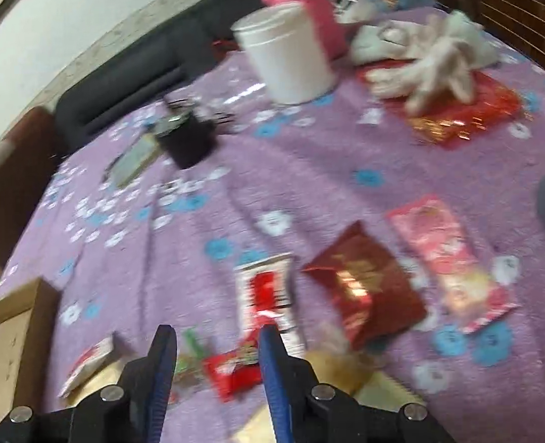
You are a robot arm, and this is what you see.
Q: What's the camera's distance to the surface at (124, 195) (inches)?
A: 14.7in
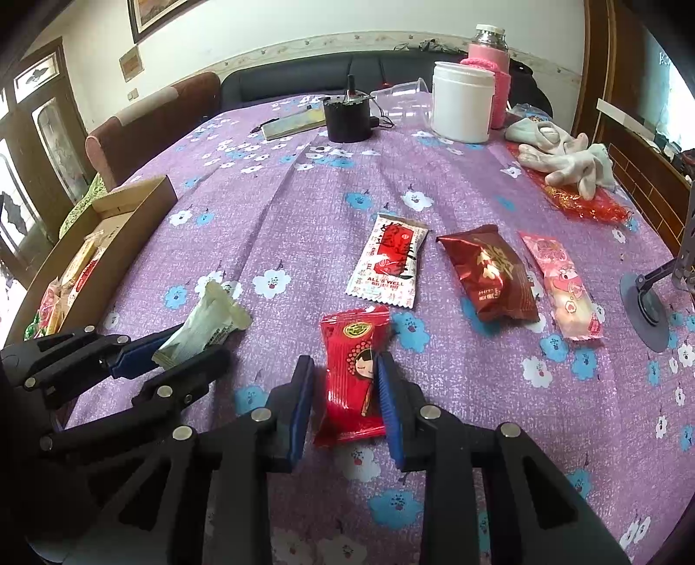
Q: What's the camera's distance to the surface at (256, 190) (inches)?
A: 9.3in
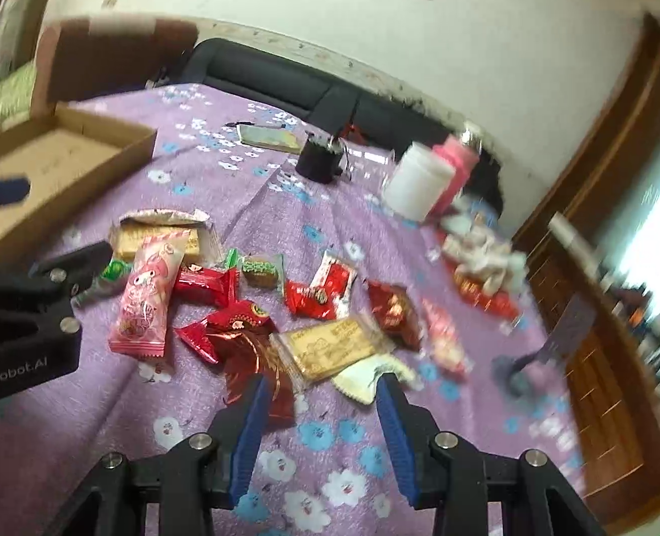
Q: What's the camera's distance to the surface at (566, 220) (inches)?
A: 43.4in
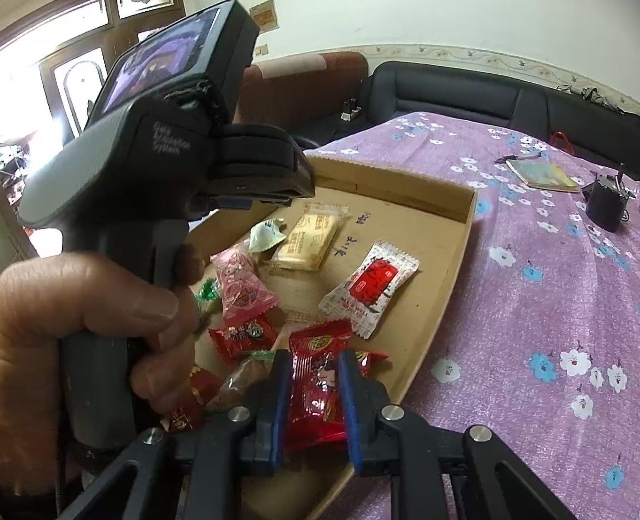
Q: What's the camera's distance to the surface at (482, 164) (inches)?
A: 14.6in
